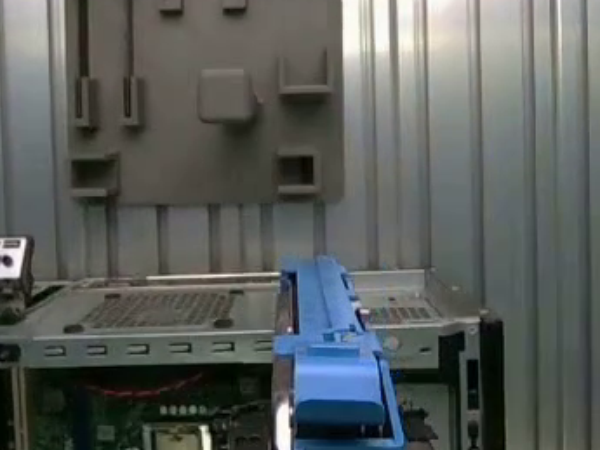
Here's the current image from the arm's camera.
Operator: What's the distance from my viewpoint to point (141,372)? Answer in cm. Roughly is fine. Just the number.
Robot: 52
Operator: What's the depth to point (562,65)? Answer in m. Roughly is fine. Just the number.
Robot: 0.51
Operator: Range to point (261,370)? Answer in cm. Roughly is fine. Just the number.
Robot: 51
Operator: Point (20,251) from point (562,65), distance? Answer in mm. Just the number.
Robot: 401
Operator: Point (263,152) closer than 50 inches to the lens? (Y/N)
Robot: Y
